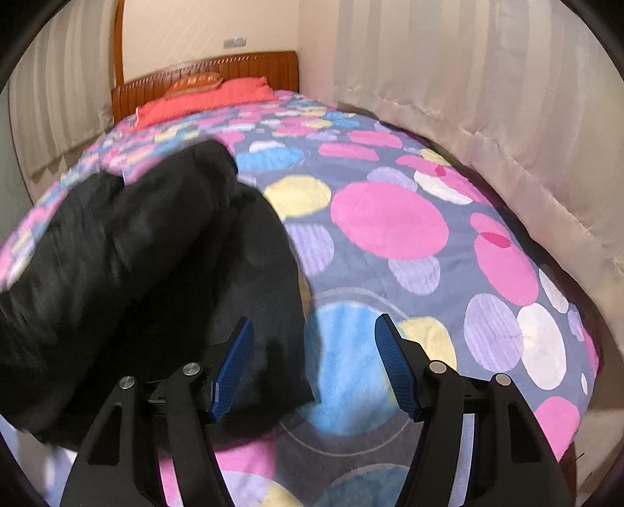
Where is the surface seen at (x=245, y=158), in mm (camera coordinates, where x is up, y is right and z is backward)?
(213, -145, -454)

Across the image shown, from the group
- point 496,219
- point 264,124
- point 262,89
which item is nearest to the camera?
point 496,219

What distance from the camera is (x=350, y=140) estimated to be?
558mm

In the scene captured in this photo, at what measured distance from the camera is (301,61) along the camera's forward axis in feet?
4.161

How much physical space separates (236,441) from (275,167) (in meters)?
0.418

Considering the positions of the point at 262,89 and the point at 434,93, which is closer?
the point at 434,93

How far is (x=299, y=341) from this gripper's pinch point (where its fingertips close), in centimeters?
3.5

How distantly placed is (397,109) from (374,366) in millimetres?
709

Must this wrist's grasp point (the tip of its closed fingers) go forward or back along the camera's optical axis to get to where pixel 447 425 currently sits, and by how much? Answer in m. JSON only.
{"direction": "back", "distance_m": 0.083}

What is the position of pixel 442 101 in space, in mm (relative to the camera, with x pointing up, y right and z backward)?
(398, 319, -435)

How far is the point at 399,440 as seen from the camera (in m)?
0.133

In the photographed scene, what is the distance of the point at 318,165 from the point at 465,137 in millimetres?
342

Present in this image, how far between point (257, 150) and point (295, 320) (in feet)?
1.483

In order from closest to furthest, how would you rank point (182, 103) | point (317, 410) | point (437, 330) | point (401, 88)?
point (317, 410) → point (437, 330) → point (401, 88) → point (182, 103)

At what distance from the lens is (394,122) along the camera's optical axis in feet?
2.026

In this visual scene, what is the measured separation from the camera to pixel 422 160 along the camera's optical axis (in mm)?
492

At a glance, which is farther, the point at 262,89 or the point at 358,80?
the point at 262,89

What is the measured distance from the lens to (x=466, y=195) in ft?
1.246

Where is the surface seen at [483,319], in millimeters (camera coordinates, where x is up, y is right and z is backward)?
(-63, 179, -203)

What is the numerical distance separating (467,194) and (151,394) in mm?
511

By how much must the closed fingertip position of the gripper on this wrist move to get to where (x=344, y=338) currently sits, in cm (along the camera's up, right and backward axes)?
(-2.9, 2.4, -6.3)

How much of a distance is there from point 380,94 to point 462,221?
0.581m

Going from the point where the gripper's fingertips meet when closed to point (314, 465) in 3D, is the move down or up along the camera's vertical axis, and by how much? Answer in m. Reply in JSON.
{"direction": "down", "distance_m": 0.104}

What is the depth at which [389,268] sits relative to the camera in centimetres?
25.1

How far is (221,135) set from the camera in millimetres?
604

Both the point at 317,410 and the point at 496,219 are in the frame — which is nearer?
the point at 317,410

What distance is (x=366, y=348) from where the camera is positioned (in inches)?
7.41
